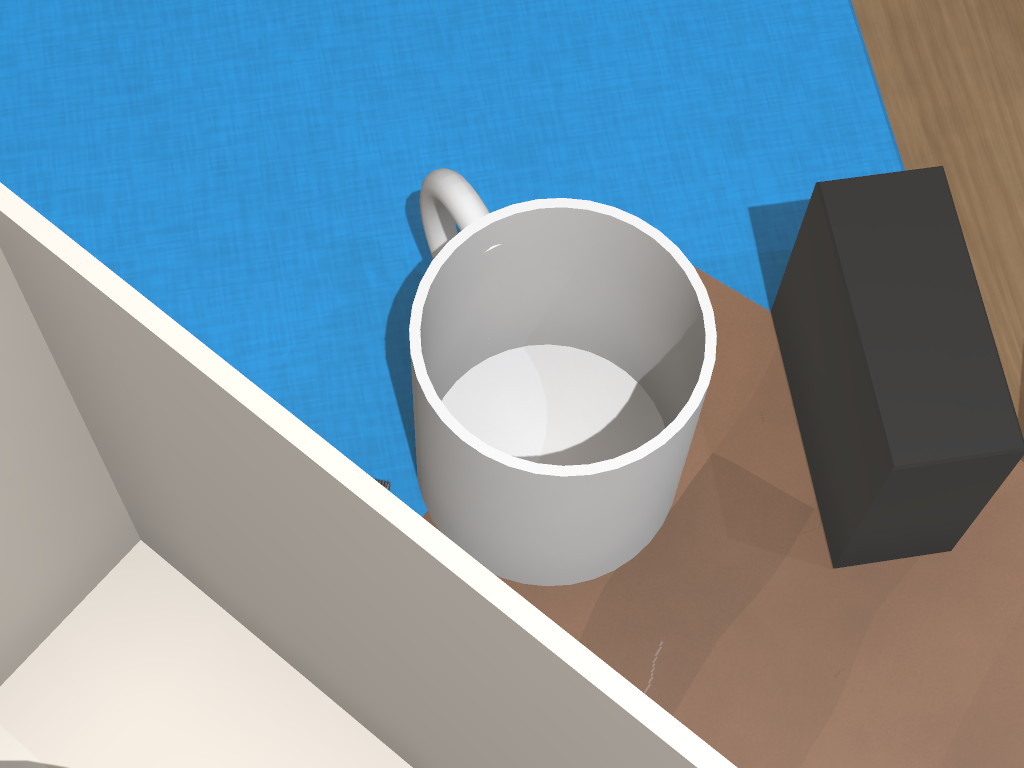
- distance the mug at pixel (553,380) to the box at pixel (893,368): 0.13m
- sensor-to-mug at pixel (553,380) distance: 0.60m
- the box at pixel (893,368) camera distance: 0.51m
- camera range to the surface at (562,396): 0.59m
